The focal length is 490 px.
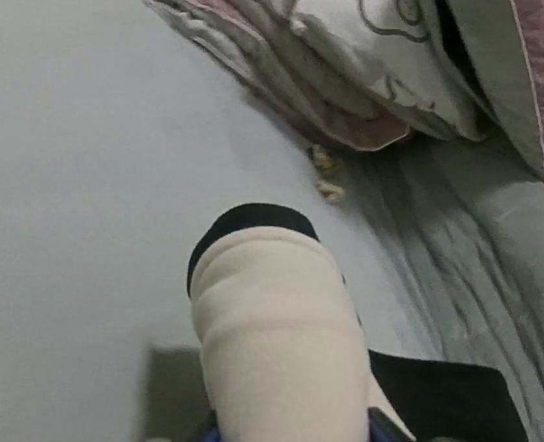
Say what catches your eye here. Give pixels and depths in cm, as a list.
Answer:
- garment (279, 342): 13.7 cm

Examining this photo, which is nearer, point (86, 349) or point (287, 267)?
point (287, 267)

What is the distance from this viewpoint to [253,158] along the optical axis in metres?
0.54

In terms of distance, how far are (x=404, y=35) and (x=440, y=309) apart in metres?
0.39

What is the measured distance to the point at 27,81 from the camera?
1.009 ft

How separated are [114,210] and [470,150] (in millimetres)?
623

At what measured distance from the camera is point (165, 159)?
0.39 metres

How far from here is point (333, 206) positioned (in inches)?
25.08

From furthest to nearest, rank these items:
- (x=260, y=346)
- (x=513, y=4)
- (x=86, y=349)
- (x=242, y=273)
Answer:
(x=513, y=4) → (x=86, y=349) → (x=242, y=273) → (x=260, y=346)

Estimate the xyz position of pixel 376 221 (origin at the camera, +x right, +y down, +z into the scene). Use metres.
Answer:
(0.160, -0.002, 0.732)

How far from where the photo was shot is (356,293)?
497 millimetres

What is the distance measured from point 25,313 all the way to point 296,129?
0.60m

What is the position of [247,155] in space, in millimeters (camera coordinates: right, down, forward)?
(-28, -73, 534)

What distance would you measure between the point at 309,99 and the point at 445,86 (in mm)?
209

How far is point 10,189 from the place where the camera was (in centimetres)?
23.9

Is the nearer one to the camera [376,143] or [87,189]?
[87,189]

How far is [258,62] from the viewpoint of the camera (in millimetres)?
712

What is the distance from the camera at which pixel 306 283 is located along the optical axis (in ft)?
0.52
